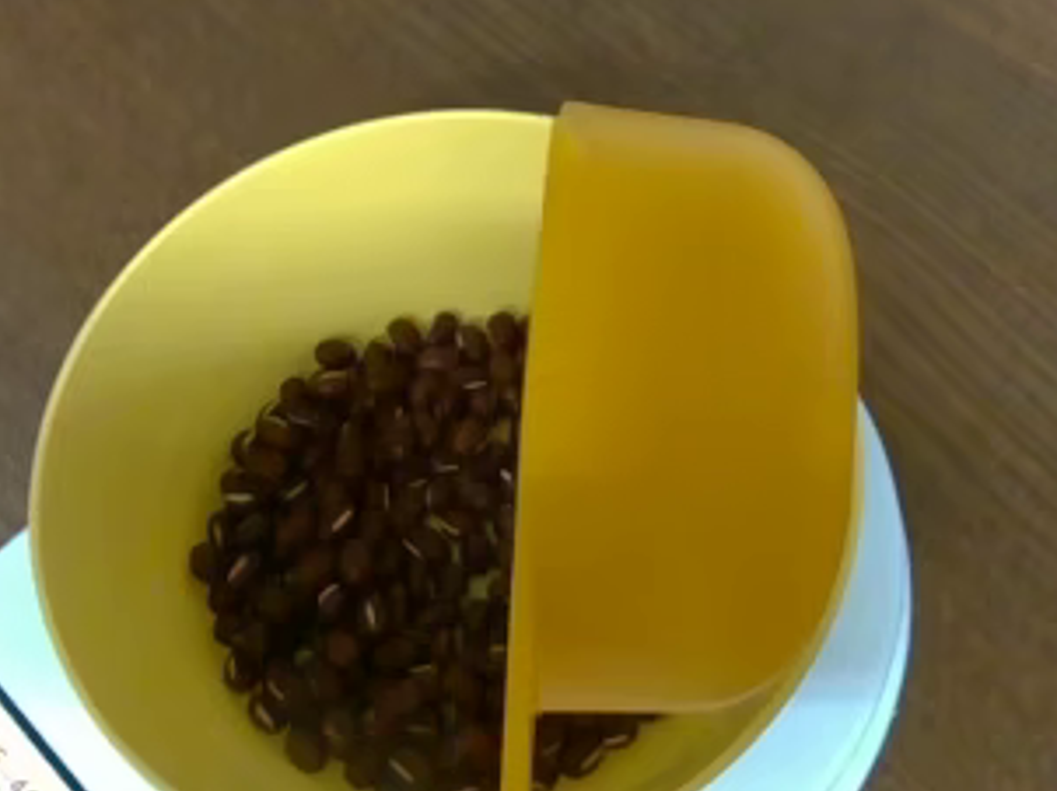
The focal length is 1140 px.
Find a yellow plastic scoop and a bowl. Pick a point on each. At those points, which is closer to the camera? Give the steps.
Yellow plastic scoop: pixel (687, 411), depth ~ 11.4 cm
Bowl: pixel (369, 229), depth ~ 19.8 cm
Compare the depths: 11.4 < 19.8
Closer: yellow plastic scoop
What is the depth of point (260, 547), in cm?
19.7
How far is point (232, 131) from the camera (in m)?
0.29
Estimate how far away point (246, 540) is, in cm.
19.7
